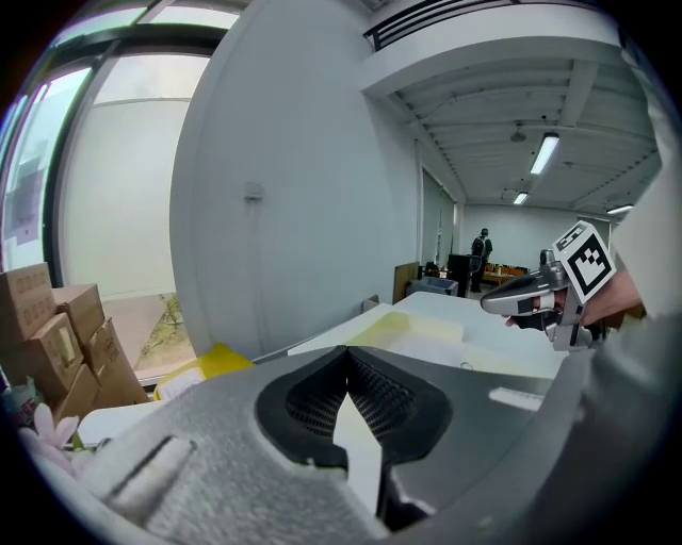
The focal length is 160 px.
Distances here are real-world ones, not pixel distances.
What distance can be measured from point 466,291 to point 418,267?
1.495 meters

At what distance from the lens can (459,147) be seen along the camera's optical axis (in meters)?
1.916

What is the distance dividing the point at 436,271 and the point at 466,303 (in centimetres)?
255.0

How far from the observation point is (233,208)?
0.621 metres

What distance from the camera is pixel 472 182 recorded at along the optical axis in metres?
3.083

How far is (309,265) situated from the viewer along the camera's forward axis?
94.6cm

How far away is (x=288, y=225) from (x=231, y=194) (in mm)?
317

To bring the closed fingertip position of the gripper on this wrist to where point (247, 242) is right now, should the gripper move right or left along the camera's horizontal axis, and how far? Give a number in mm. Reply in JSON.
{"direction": "left", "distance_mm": 453}

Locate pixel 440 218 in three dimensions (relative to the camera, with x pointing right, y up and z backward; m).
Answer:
(2.217, 1.173, -3.199)

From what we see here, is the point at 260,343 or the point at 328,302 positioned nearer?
the point at 260,343

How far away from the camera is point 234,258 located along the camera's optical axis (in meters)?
0.660

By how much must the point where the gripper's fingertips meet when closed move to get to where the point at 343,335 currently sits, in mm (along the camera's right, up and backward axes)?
(-5, -81, -206)

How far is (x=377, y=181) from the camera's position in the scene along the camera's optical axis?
1.278m

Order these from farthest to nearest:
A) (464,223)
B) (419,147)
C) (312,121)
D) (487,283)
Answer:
(464,223) > (487,283) > (419,147) > (312,121)

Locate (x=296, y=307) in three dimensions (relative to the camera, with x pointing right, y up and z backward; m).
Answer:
(-0.269, -0.217, -0.924)

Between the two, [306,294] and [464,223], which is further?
[464,223]

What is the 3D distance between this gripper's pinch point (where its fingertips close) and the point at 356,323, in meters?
0.271

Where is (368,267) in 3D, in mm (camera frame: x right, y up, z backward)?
(220, 25, -1342)

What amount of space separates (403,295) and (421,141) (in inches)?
86.12

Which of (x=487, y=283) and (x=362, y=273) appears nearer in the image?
(x=362, y=273)

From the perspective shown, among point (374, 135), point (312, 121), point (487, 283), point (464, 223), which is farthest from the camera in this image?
point (464, 223)

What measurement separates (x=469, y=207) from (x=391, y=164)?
4541 mm

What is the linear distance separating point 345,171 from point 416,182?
1306mm

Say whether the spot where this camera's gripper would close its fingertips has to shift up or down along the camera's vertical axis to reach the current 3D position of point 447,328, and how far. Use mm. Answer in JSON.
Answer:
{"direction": "down", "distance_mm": 90}

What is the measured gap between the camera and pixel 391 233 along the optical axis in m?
1.533

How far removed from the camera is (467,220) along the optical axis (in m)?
4.220

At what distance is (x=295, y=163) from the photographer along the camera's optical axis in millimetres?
776
